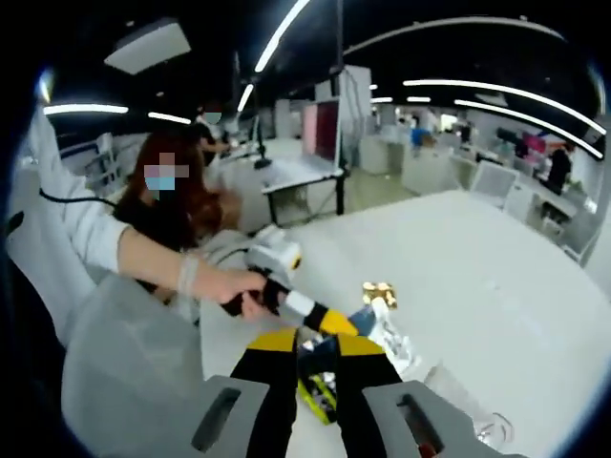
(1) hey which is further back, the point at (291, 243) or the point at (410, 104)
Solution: the point at (410, 104)
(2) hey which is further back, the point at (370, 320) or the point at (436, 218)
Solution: the point at (436, 218)
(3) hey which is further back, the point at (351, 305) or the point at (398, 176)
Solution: the point at (398, 176)
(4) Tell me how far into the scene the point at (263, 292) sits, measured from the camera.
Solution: 24.7 cm
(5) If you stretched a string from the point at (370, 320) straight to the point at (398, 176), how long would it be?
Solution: 362.2 cm
